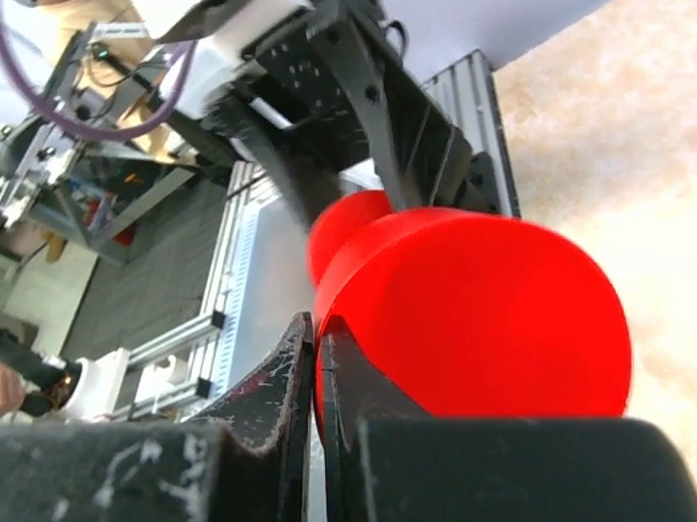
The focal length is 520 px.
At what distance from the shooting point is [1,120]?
126.81 inches

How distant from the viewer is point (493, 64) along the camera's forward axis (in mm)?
771

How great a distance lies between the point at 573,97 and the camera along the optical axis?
0.591 meters

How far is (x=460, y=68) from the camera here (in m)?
0.763

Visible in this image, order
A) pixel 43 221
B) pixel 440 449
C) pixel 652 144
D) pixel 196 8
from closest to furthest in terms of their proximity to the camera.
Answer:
pixel 440 449 → pixel 196 8 → pixel 652 144 → pixel 43 221

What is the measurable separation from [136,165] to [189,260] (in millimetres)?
782

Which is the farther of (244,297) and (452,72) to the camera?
(244,297)

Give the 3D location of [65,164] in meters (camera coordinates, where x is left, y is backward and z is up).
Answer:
(1.451, -2.612, 0.496)

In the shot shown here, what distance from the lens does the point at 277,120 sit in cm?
33.1

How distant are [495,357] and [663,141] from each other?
1.474ft

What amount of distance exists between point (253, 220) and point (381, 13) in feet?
2.263

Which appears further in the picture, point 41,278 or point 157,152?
point 41,278

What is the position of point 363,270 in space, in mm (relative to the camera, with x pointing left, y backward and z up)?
(-4, -135, -3)

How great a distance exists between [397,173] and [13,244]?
225.91 inches

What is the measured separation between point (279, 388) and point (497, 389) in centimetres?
8.1

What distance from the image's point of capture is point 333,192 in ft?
1.049

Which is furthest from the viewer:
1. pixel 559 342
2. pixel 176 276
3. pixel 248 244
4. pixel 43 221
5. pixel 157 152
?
pixel 43 221

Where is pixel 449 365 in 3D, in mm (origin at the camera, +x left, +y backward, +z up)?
(-28, -148, -29)

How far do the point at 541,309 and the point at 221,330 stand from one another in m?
0.761

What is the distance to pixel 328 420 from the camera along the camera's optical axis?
0.074 metres

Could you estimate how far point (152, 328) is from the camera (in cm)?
293.6

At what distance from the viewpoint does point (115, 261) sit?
3.841 metres

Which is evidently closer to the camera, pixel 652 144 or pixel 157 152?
pixel 652 144
